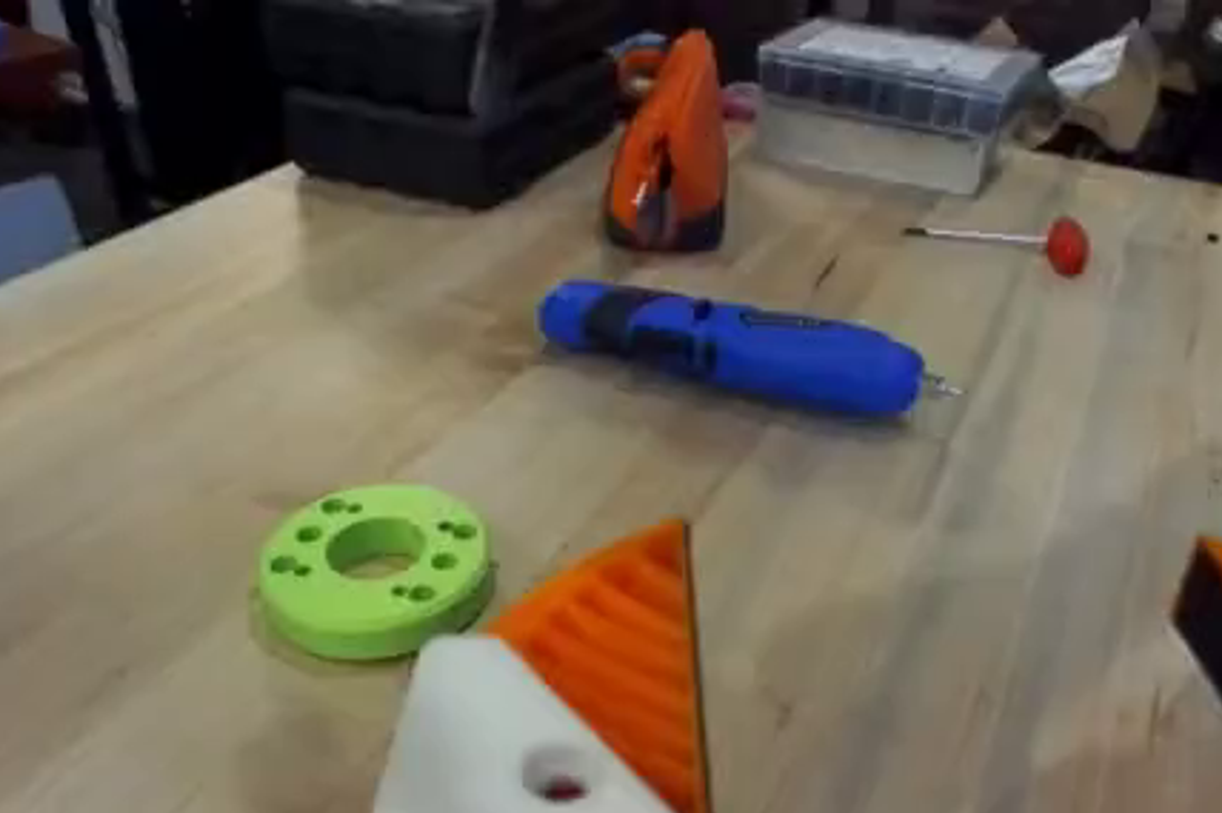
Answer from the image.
Query: With the gripper opened to 10 centimetres, will the round green disc at (x=378, y=580) fit between the fingers?
Result: yes
